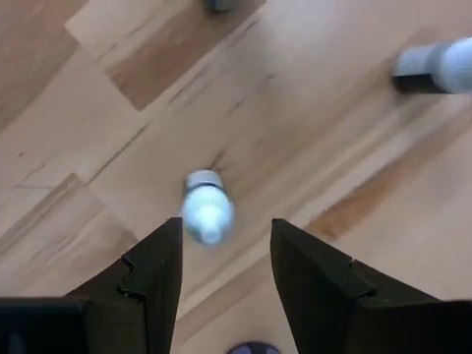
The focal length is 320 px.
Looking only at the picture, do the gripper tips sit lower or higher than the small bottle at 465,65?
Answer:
lower
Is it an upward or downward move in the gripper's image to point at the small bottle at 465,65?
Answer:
up
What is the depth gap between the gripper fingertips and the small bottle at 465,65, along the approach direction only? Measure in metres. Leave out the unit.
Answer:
0.007
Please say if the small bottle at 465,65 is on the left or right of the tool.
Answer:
right
